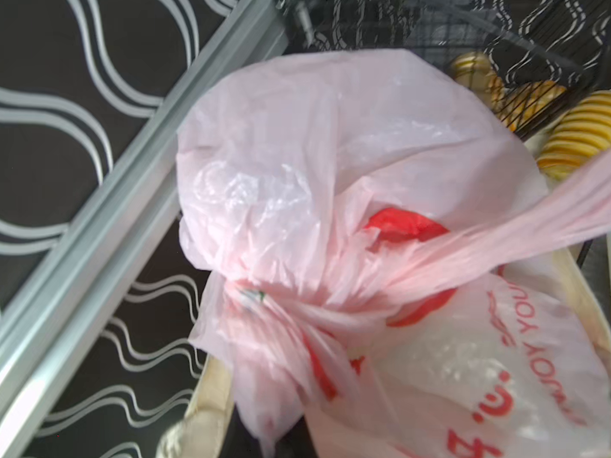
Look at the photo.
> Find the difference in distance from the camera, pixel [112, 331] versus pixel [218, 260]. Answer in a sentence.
Compared with pixel [218, 260], pixel [112, 331] is farther from the lens by 3.0in.
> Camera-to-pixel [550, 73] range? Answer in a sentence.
Pixel [550, 73] sits 20.3in from the camera.
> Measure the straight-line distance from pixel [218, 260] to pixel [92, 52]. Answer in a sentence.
The estimated distance from pixel [92, 52] to pixel [218, 260] is 4.4in.
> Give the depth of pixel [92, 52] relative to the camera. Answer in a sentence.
The photo places pixel [92, 52] at a depth of 4.7in.
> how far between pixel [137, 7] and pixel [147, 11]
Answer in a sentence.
The straight-line distance between pixel [137, 7] and pixel [147, 11] is 0.2in.
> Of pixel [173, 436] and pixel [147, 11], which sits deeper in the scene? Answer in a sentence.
Of pixel [173, 436] and pixel [147, 11], the one farther from the camera is pixel [173, 436].
